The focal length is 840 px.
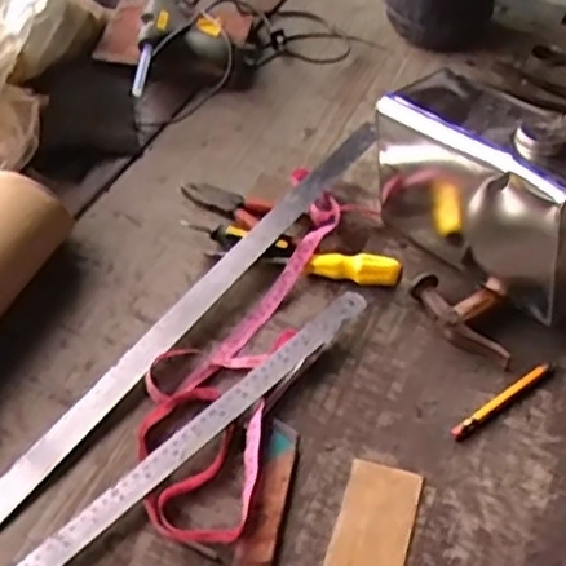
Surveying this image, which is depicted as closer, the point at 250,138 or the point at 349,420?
the point at 349,420

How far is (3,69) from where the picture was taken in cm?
90.7

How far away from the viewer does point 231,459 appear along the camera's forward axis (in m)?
0.73

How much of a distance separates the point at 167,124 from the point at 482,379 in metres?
0.49

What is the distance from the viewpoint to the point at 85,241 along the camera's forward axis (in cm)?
90.5

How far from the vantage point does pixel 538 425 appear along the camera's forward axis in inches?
29.59

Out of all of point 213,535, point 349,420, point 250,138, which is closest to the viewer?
point 213,535

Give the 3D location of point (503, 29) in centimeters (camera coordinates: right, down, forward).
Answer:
(31.8, -36.7, 116.6)

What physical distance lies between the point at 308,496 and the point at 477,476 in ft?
0.48

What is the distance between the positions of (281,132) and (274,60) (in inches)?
5.37

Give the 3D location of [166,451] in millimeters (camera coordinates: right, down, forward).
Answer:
(-96, 139, 716)

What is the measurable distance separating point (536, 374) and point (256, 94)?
515mm

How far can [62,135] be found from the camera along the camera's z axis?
1004 mm

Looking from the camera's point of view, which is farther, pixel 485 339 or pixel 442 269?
pixel 442 269

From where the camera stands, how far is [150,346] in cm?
79.3

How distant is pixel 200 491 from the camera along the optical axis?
711 mm

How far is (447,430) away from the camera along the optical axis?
0.75m

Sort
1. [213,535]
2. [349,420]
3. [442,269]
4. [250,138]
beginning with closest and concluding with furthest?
[213,535], [349,420], [442,269], [250,138]

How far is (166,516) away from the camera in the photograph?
0.69m

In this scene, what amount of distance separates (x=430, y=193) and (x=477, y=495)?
358mm

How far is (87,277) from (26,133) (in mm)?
195

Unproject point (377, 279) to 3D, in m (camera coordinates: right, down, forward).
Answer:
(0.097, -0.003, 0.847)

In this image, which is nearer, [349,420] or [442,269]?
[349,420]
